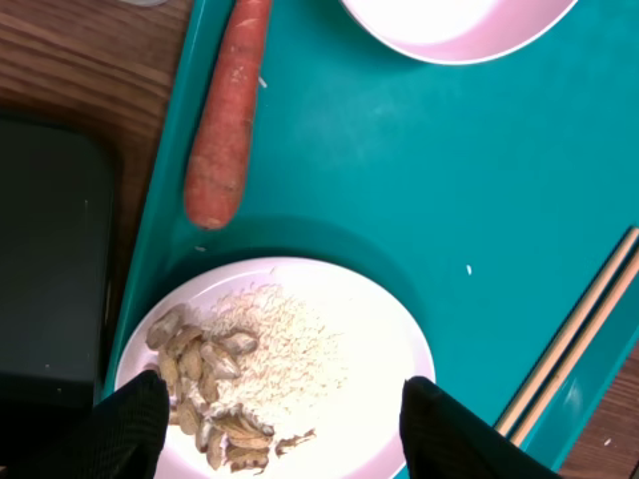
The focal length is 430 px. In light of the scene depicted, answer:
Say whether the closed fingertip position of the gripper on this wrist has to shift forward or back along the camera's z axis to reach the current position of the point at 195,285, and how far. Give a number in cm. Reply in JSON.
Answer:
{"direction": "forward", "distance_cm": 12.9}

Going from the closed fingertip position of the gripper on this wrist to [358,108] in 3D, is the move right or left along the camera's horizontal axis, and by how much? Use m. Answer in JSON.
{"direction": "right", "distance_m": 0.028}

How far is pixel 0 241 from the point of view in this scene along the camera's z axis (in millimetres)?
216

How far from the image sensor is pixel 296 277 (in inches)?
9.46

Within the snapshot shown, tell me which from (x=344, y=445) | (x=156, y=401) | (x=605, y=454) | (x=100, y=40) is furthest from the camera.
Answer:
(x=605, y=454)

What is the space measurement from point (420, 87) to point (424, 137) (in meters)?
0.03

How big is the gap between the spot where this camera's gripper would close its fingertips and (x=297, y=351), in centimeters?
15.9

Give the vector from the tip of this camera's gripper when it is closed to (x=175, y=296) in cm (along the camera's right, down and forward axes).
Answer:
(-6.8, -0.4, 12.7)

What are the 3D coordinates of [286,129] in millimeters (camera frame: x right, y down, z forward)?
(-17, -57, 224)

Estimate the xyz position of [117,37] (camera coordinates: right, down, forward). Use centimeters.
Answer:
(-9.7, -9.7, 20.1)

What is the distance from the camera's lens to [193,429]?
0.843 ft

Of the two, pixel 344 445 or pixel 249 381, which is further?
pixel 344 445

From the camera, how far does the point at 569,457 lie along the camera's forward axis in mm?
327

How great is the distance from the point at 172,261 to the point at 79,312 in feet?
0.20

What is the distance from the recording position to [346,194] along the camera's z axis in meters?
0.24

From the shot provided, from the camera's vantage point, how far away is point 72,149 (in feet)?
0.69

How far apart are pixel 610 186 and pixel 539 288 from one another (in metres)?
0.07

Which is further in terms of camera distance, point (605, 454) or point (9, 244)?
point (605, 454)

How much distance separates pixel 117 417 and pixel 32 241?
0.20 m

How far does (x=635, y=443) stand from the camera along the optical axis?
0.33m

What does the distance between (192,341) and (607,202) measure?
253 mm

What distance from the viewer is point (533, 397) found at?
300 mm

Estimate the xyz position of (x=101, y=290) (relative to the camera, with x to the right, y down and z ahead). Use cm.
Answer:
(-12.0, 2.8, 22.9)

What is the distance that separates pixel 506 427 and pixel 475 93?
0.22 metres

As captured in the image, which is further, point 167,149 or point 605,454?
point 605,454

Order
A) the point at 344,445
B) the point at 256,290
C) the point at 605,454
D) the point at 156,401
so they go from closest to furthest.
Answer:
the point at 156,401 → the point at 256,290 → the point at 344,445 → the point at 605,454

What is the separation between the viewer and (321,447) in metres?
0.28
